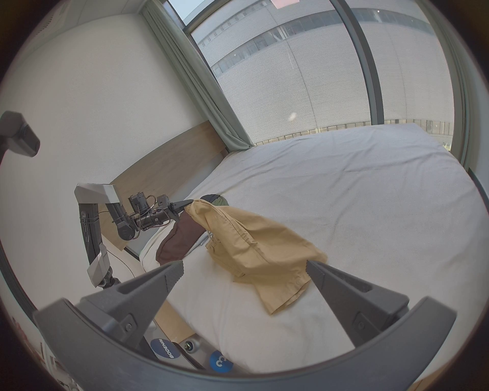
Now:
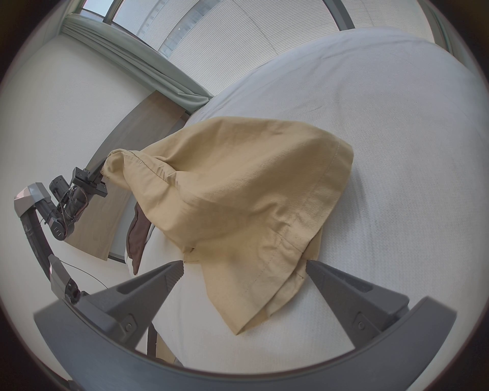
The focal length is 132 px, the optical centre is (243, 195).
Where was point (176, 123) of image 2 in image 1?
[216, 156]
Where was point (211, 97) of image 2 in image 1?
[251, 145]
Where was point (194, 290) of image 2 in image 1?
[243, 297]
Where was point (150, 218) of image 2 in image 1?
[236, 258]
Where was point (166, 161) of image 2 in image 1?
[247, 230]
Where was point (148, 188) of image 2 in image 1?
[236, 243]
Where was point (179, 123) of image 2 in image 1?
[218, 157]
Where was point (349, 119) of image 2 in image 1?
[335, 239]
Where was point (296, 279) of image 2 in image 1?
[297, 294]
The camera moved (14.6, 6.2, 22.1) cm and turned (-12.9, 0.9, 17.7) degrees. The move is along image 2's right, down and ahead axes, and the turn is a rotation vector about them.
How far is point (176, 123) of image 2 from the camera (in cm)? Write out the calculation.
In image 1: (216, 156)
Lens distortion: too large to triangulate
Depth by eye ≈ 111.1 cm
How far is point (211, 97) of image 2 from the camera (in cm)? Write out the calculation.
In image 1: (251, 145)
Lens distortion: too large to triangulate
Depth by eye ≈ 105.1 cm
